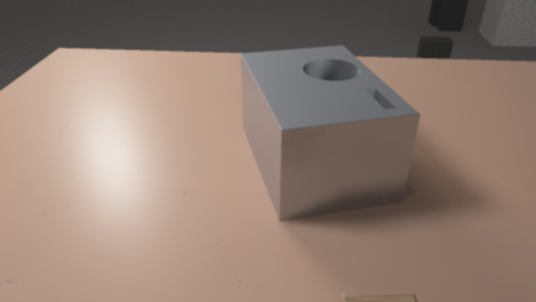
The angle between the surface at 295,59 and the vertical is 90 deg.
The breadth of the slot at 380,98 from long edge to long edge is 0.3 inches.
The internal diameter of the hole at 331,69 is 1.5 inches.
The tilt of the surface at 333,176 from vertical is 0 deg.
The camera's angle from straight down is 58 deg.
